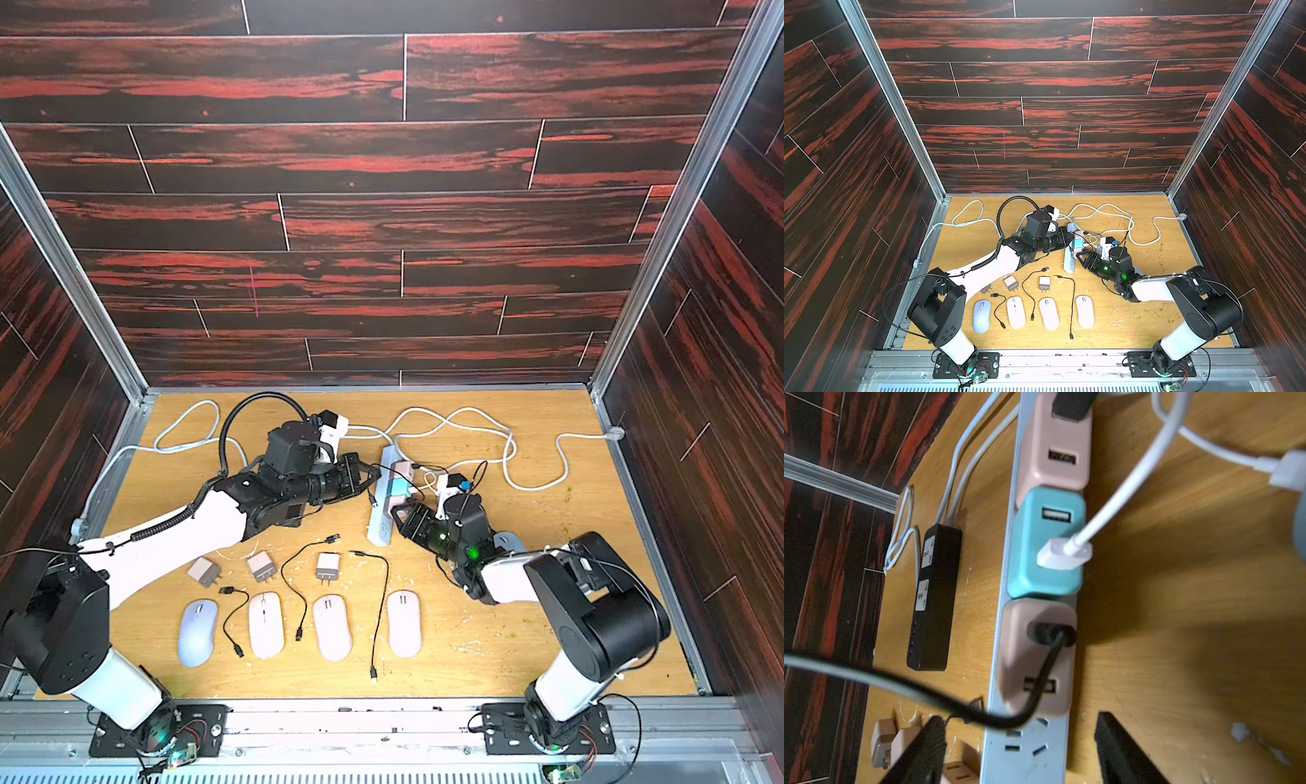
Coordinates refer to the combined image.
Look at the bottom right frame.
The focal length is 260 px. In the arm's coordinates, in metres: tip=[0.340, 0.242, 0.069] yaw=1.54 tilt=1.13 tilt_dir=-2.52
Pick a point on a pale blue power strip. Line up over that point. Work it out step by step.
Pale blue power strip: at (1025, 768)
Spot straight below the gripper: (1114, 715)
Error right in the image ≈ -0.037 m
Error up in the image ≈ -0.025 m
Image right, in the arm's axes = (cos(yaw), sin(yaw)) = (cos(1.54), sin(1.54)) = (0.031, 1.000)
Image up, in the arm's axes = (-sin(yaw), cos(yaw)) = (-1.000, 0.031)
Move = error right × image right + error up × image up = -0.037 × (0.031, 1.000) + (-0.025) × (-1.000, 0.031) = (0.024, -0.038) m
New position = tip + move = (0.340, 0.242) + (0.024, -0.038) = (0.364, 0.204) m
Length of the move = √(0.024² + (-0.038)²) = 0.045 m
Lined up to begin with (within 0.02 m)? 0.045 ≥ 0.02, so no
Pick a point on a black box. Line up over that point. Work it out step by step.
Black box: at (935, 597)
Spot straight below the gripper: (1114, 715)
Error right in the image ≈ -0.192 m
Error up in the image ≈ 0.094 m
Image right, in the arm's axes = (cos(yaw), sin(yaw)) = (cos(1.54), sin(1.54)) = (0.031, 1.000)
Image up, in the arm's axes = (-sin(yaw), cos(yaw)) = (-1.000, 0.031)
Move = error right × image right + error up × image up = -0.192 × (0.031, 1.000) + 0.094 × (-1.000, 0.031) = (-0.100, -0.189) m
New position = tip + move = (0.340, 0.242) + (-0.100, -0.189) = (0.240, 0.053) m
Length of the move = √((-0.100)² + (-0.189)²) = 0.214 m
Lined up to begin with (within 0.02 m)? 0.214 ≥ 0.02, so no
